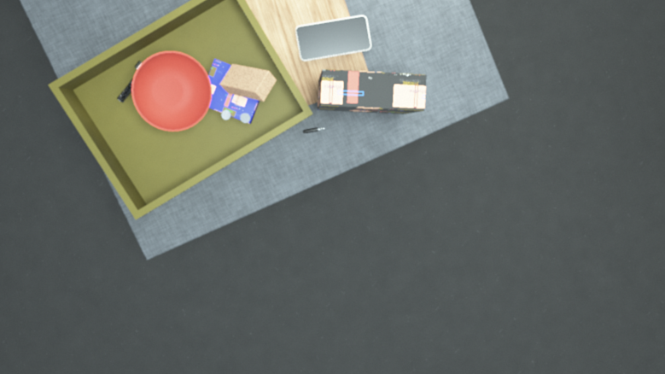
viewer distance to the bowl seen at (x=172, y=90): 115 centimeters
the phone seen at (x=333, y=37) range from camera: 120 centimeters
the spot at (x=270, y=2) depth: 120 centimeters
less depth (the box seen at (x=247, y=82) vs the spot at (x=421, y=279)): The box seen at (x=247, y=82)
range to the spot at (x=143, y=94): 113 centimeters
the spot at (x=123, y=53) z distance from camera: 115 centimeters
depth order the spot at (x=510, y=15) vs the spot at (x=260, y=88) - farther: The spot at (x=510, y=15)
